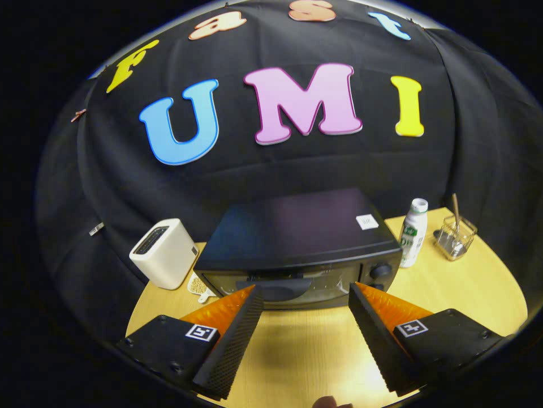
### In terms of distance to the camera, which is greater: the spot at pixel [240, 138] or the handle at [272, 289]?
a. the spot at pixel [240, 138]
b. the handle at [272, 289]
a.

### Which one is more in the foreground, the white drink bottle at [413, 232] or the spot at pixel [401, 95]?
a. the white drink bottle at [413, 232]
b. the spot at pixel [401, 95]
a.

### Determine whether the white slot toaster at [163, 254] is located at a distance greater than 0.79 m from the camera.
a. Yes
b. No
b.

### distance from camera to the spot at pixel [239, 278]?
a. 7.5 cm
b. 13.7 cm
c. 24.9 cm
c.

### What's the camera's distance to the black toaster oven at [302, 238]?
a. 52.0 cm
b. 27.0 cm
b.

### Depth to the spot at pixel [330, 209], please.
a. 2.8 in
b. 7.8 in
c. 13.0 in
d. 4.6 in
c.

